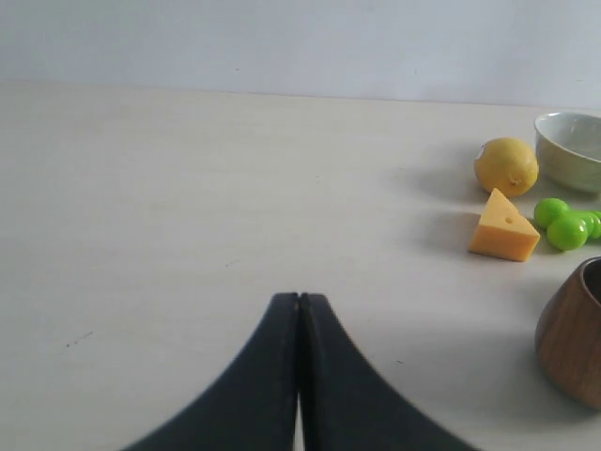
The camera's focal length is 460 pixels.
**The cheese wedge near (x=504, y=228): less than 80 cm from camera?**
yep

